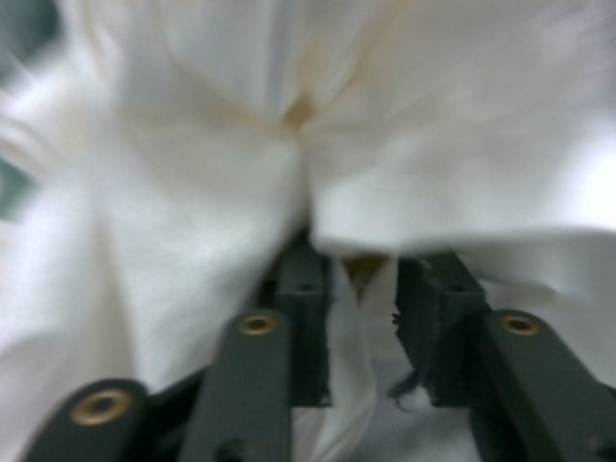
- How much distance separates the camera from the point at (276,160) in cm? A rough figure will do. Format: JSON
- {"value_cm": 11}
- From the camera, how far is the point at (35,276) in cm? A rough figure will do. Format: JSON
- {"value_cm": 13}
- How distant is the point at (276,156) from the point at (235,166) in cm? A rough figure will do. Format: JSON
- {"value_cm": 1}
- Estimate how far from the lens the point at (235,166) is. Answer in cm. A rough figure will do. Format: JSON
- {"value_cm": 11}
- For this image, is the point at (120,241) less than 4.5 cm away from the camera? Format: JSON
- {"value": false}
